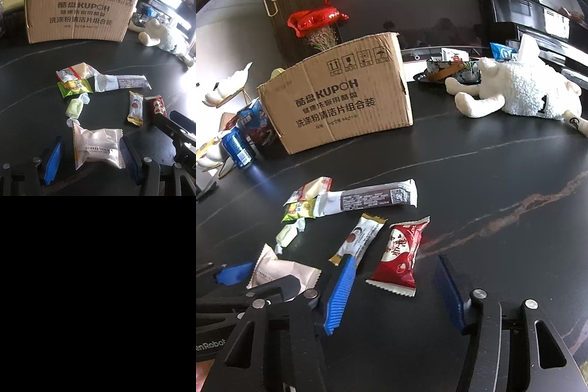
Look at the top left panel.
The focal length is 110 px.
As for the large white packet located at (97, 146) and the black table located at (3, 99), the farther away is the black table.
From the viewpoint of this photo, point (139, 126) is fifteen centimetres away.
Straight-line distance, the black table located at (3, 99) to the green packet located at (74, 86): eleven centimetres.
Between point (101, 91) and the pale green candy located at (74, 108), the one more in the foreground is the pale green candy located at (74, 108).
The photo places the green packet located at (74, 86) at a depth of fifteen centimetres.
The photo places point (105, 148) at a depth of eleven centimetres.
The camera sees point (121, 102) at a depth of sixteen centimetres.
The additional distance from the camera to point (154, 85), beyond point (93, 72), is four centimetres.
